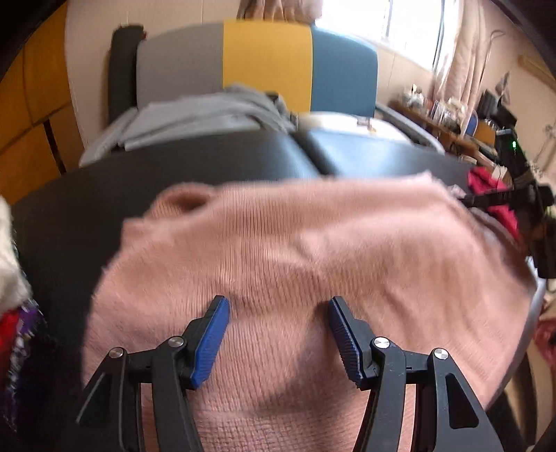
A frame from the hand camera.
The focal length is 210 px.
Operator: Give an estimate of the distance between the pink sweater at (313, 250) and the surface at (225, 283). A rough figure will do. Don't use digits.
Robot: six centimetres
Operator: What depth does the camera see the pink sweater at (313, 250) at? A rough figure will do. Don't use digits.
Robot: thirteen centimetres
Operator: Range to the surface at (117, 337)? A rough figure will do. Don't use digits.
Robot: ten centimetres
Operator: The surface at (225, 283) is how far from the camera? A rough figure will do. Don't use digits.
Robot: thirteen centimetres
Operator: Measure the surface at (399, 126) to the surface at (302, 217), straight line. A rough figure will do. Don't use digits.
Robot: ninety-nine centimetres
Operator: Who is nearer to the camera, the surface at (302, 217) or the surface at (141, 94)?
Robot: the surface at (302, 217)
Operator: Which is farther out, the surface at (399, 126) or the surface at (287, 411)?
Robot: the surface at (399, 126)
